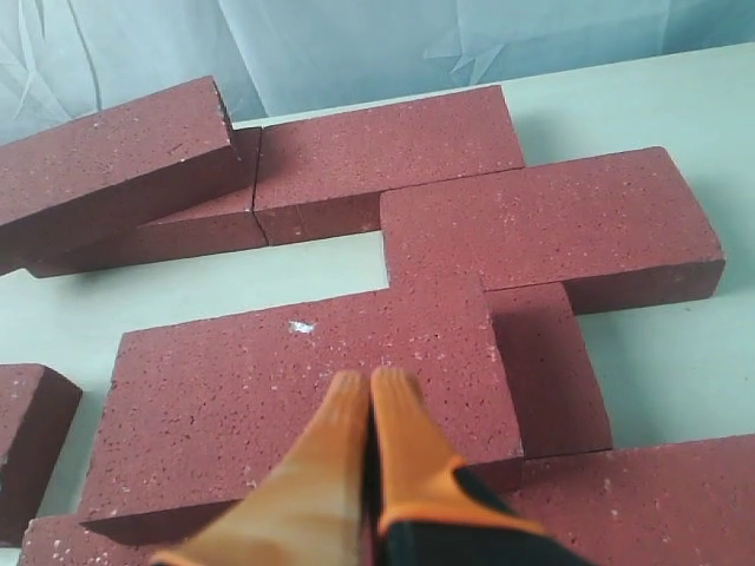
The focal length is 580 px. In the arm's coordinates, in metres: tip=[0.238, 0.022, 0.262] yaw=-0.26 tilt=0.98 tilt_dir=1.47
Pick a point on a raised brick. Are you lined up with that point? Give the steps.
Raised brick: pixel (294, 389)
Spot straight below the gripper: below the image
Offset right in the image ≈ -0.086 m
Offset up in the image ≈ 0.086 m
Image right, in the arm's axes = (cos(yaw), sin(yaw)) = (cos(-0.26), sin(-0.26)) = (0.966, -0.257)
Image up, in the arm's axes = (-sin(yaw), cos(yaw)) = (0.257, 0.966)
Move = offset right × image right + offset up × image up = -0.086 × (0.966, -0.257) + 0.086 × (0.257, 0.966) = (-0.061, 0.105) m
Goal = tip + move = (0.238, 0.022) + (-0.061, 0.105) = (0.177, 0.127) m
Distance to move = √((-0.061)² + 0.105²) = 0.121 m
Lined up (within 0.02 m)? 0.121 ≥ 0.02, so no
